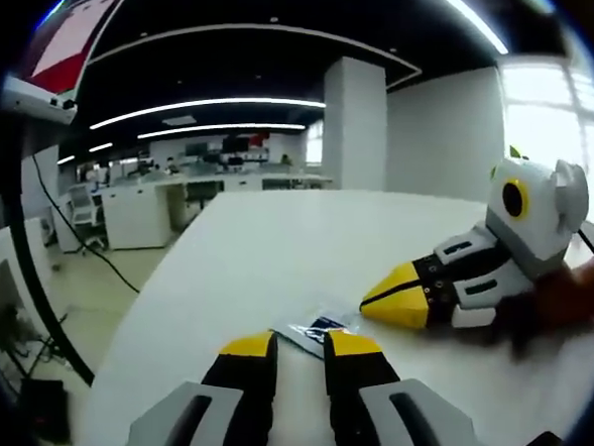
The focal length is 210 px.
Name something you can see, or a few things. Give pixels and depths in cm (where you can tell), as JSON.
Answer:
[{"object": "white table", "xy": [267, 253], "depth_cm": 25.7}, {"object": "small clear packet", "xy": [315, 329]}]

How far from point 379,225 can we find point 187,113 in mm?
5782

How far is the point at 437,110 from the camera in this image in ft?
7.786

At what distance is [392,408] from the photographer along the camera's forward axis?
4.0 cm

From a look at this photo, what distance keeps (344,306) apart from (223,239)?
211 millimetres

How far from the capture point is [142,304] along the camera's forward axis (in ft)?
0.453

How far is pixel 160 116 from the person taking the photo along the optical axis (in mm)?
4204

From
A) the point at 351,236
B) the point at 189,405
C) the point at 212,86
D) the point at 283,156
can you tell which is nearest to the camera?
the point at 189,405

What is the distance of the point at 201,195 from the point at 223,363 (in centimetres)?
313.8

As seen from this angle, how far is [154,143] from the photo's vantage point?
15.642ft

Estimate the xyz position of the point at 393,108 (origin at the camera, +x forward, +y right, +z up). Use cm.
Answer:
(331.7, 180.1, 217.9)

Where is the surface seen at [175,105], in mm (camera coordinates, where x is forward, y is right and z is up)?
(3671, -2662, 2651)

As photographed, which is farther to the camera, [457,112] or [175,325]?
[457,112]

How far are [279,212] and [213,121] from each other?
222.45 inches

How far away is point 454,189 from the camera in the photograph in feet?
7.623

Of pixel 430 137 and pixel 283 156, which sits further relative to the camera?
pixel 283 156

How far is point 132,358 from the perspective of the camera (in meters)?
0.083

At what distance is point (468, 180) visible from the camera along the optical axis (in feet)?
6.809
